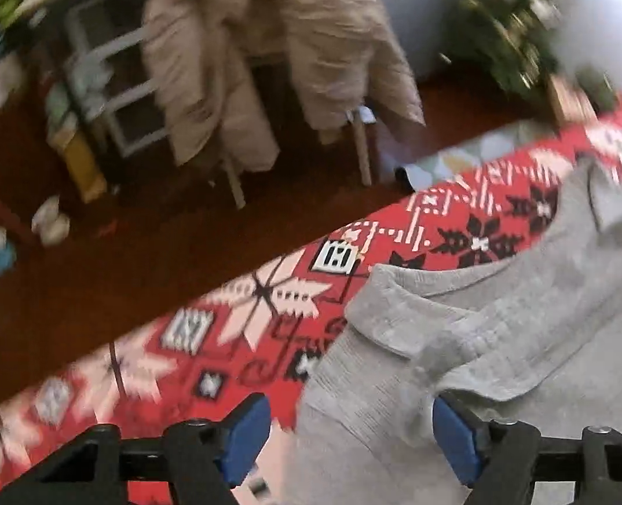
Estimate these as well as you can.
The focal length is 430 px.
[request] Could you estimate how far the beige coat at (267, 36) is from the camera?
Options: 33in | 22in
[reply] 33in
[request] Is the red patterned cloth at (250, 315) further away from the camera than the decorated green tree at (516, 19)?
Options: Yes | No
[reply] No
[request] Estimate the camera's range to point (256, 101).
Options: 38in | 18in | 12in | 26in
[reply] 38in
[request] Of the grey knitted garment at (585, 326) and point (483, 106), which is a longer way from the camera?
Options: the grey knitted garment at (585, 326) | point (483, 106)
[reply] point (483, 106)
